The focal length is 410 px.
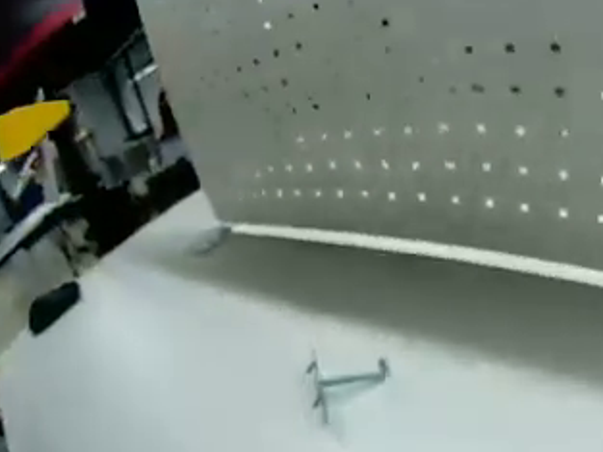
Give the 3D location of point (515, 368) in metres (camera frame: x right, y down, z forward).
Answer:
(0.109, 0.070, 0.178)

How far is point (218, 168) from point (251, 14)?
0.18m

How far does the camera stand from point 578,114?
0.586 ft

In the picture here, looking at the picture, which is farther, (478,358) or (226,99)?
(226,99)

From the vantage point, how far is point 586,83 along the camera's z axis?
0.17 m

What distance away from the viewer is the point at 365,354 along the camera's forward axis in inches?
8.98

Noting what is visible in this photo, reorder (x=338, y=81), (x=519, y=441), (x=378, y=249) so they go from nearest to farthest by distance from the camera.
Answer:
(x=519, y=441) < (x=338, y=81) < (x=378, y=249)

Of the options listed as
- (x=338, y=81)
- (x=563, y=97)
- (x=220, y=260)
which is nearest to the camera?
(x=563, y=97)

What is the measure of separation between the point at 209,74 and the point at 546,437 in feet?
1.29

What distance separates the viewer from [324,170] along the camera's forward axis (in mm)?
337

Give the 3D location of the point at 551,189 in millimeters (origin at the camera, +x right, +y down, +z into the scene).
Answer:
(144, -29, 210)

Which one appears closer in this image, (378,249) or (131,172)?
(378,249)

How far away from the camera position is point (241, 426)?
21.0 centimetres

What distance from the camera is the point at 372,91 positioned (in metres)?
0.27

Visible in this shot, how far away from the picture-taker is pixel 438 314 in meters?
0.24

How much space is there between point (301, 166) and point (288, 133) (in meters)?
0.03

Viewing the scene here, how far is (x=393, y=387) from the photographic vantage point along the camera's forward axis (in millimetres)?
197

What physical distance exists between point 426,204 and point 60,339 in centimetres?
43.8

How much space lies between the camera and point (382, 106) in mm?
269

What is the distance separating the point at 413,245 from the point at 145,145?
200.77 inches

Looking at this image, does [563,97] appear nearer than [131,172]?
Yes

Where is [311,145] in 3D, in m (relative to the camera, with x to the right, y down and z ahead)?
(0.006, -0.067, 0.332)

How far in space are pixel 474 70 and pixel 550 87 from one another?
45 mm
